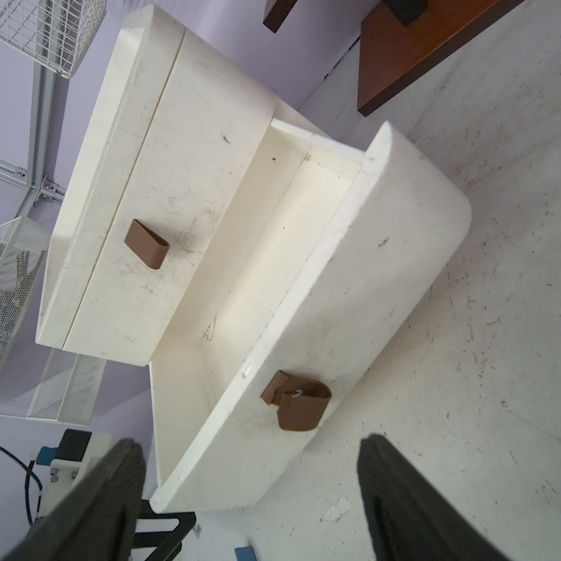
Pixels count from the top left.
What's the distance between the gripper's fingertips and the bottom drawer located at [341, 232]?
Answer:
9.8 cm
